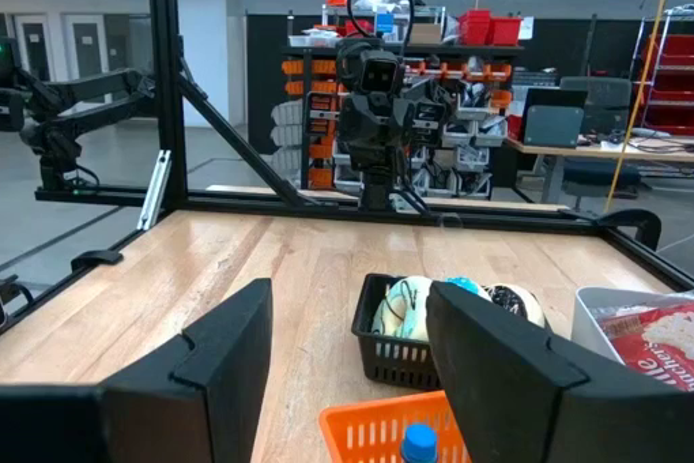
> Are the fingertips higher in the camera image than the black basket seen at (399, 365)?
yes
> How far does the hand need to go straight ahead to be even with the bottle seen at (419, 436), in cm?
7.1 centimeters
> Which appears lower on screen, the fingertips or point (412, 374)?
point (412, 374)
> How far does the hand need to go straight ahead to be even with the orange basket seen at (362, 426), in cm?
9.9 centimeters
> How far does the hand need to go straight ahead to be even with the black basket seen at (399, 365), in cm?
17.9 centimeters
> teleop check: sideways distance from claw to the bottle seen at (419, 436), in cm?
right: 4.5 centimeters
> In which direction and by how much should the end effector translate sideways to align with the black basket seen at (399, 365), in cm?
right: 5.9 centimeters
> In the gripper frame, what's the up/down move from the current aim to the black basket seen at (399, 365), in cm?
down: 16.4 centimeters
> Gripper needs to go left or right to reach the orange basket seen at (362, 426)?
right
